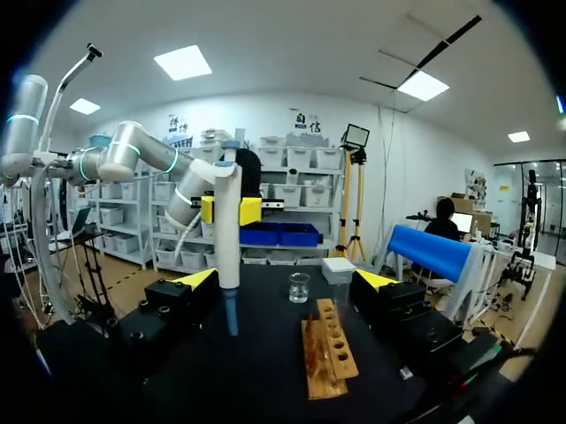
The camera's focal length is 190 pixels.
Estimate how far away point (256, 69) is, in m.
1.850
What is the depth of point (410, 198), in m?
2.585
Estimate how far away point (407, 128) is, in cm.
251.3
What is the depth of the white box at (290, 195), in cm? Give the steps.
Physical size ≈ 26.2 cm
Edge pixels: (274, 195), (300, 195)
Size in pixels = 300 − 274 = 26 px
Depth = focal length × physical size / size in pixels = 190 × 26.2 / 26 = 191.5 cm
